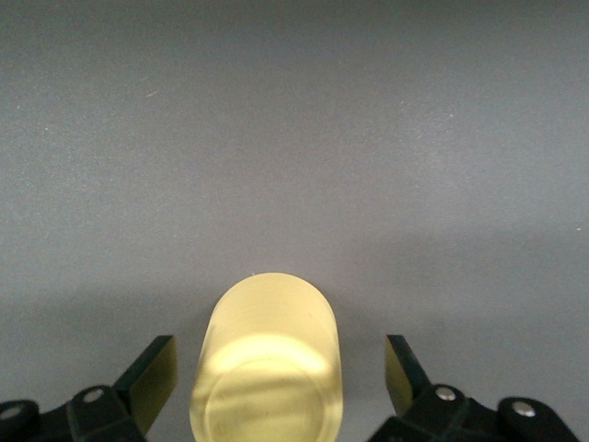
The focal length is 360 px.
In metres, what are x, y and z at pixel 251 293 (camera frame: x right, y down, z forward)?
(-0.023, 0.036, 0.181)

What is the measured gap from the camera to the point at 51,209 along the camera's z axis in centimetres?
19.9

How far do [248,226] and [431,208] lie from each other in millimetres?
110

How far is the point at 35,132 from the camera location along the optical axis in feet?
0.649

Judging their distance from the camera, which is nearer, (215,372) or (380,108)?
(215,372)

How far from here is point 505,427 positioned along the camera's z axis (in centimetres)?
9.3

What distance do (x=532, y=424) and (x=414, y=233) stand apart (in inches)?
5.24

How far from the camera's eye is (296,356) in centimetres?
12.7

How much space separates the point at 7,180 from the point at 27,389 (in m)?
0.118

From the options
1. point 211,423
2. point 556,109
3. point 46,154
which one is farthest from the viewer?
point 556,109

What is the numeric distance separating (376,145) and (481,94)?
0.073 m

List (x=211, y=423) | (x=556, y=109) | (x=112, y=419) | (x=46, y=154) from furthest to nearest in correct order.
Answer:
1. (x=556, y=109)
2. (x=46, y=154)
3. (x=211, y=423)
4. (x=112, y=419)

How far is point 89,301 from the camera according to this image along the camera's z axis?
0.202m

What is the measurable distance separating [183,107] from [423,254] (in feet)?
0.544

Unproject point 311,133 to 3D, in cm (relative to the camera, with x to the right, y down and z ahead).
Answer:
(0.9, -5.2, 20.9)

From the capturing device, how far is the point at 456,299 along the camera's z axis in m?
0.217

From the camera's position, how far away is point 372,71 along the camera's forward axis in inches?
8.27

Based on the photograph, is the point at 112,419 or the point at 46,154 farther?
the point at 46,154

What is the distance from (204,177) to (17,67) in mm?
119

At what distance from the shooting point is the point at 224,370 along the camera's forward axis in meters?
0.130

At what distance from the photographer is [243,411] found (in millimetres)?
127

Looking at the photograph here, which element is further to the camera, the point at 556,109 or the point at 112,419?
the point at 556,109

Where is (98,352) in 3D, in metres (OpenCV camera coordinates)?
(-0.114, 0.075, 0.203)
